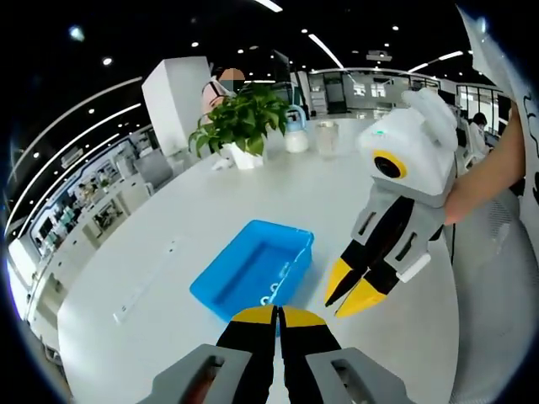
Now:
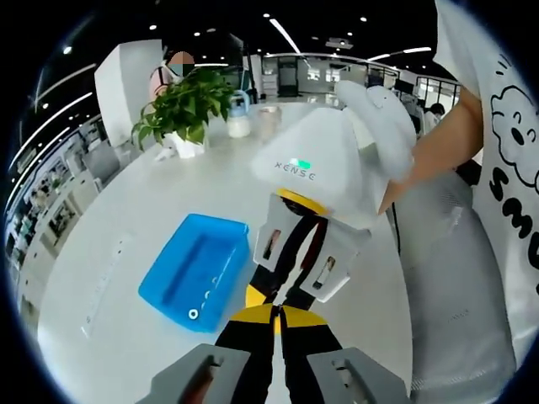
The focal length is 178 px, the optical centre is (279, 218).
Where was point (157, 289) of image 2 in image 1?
[210, 288]
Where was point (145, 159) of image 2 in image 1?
[202, 167]
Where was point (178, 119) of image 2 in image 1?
[236, 130]
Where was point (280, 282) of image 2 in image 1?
moved
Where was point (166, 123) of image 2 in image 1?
[224, 133]
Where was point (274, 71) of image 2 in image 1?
[322, 88]
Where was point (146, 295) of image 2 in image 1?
[197, 294]
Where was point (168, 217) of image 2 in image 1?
[227, 223]
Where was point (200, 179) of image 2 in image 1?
[260, 189]
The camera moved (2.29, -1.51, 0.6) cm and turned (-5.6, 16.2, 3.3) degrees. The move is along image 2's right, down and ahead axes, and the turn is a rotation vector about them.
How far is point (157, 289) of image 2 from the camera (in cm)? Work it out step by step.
Match in image 1: (210, 288)
Lens distortion: too large to triangulate
Depth ~ 21.5 cm
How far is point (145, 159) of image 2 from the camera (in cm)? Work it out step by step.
Match in image 1: (202, 167)
Lens distortion: too large to triangulate
Depth ~ 71.8 cm
